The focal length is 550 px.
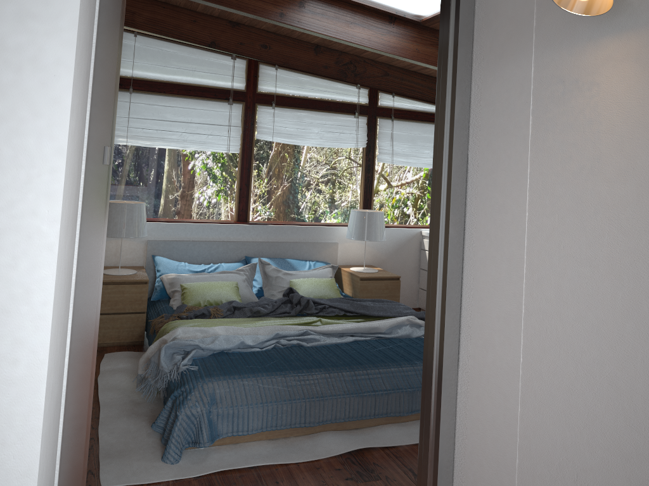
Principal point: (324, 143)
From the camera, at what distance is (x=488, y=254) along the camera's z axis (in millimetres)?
1385

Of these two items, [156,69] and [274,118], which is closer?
[156,69]

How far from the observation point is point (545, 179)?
1.23m

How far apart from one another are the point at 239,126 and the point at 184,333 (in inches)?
95.2

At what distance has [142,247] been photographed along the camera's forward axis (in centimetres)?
498

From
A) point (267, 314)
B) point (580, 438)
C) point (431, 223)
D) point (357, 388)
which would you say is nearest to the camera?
point (580, 438)

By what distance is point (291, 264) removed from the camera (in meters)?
5.29

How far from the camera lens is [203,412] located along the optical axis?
2.76 m

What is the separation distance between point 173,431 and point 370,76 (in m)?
4.20

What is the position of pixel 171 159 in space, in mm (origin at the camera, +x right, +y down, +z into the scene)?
(-1450, 155, 5239)

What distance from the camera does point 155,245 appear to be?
196 inches

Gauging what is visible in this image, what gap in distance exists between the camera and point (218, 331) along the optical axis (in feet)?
11.6

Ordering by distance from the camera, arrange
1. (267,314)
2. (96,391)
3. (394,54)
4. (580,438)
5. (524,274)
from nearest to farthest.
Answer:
(580,438)
(524,274)
(96,391)
(267,314)
(394,54)

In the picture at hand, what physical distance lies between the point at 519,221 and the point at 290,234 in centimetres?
435

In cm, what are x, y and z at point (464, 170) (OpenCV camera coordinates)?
(37, 7, 148)

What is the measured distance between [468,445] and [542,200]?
2.20ft

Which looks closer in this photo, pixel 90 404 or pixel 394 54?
pixel 90 404

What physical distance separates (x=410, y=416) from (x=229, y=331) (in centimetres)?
124

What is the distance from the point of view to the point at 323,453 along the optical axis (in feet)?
9.25

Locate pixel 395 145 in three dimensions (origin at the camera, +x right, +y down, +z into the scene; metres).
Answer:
(0.78, 0.03, 6.11)

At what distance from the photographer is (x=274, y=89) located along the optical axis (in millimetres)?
5599

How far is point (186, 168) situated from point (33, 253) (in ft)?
15.8

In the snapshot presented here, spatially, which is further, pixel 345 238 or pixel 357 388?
pixel 345 238
